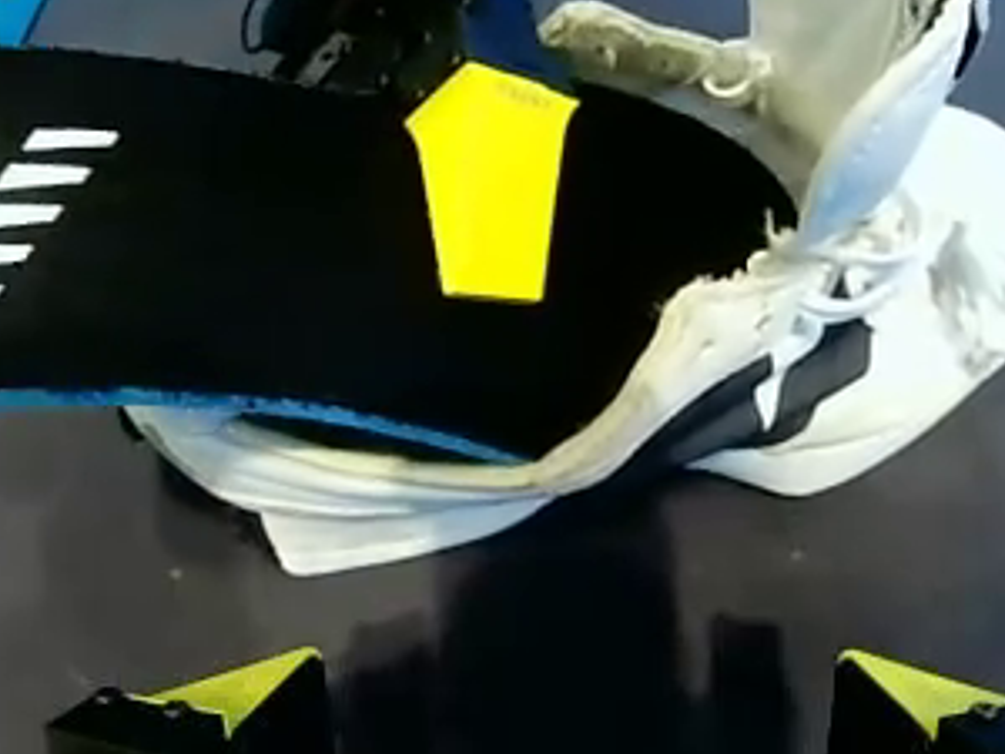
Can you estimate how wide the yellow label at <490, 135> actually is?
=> 24 mm
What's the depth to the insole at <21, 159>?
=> 71 mm
